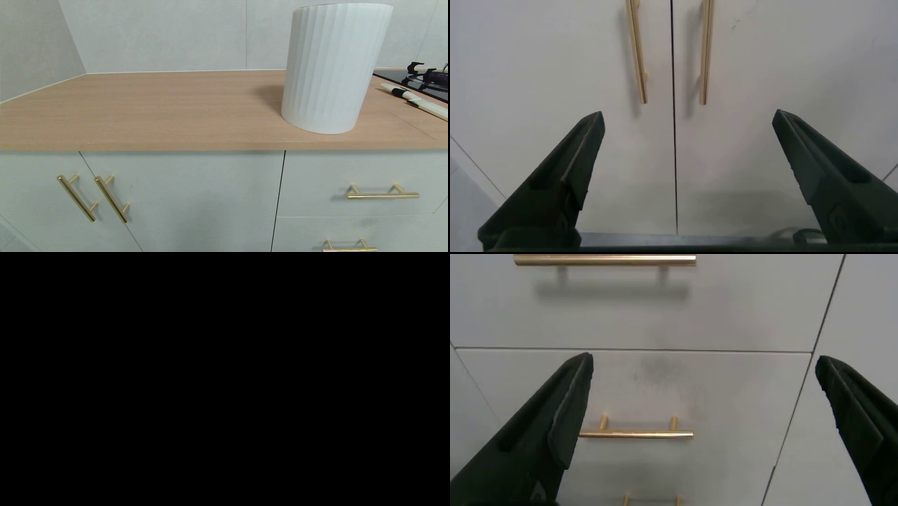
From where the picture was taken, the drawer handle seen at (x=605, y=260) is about 0.25 m away.
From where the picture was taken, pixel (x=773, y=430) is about 0.47 m away.
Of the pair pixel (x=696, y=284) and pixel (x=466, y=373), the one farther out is pixel (x=466, y=373).
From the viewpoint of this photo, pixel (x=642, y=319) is 0.32 m away.
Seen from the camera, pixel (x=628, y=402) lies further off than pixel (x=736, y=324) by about 0.09 m.
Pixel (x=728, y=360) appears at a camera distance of 0.36 m.
